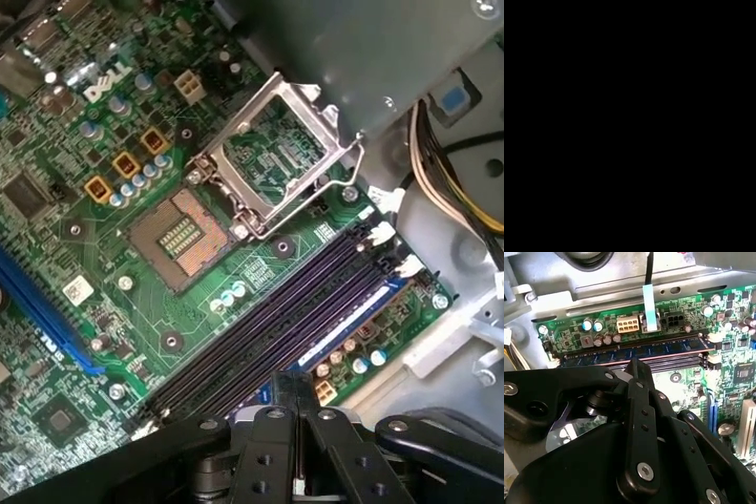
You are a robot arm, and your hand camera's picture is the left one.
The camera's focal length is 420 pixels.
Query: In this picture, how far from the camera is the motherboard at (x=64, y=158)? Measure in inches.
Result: 8.4
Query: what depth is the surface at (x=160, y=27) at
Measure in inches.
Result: 8.3
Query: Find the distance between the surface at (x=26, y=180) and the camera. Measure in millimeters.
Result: 212
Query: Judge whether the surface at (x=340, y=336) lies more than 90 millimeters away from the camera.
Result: yes
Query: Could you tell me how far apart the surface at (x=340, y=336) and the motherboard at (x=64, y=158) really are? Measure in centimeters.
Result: 16.2
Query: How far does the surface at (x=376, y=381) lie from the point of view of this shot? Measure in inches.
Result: 8.8
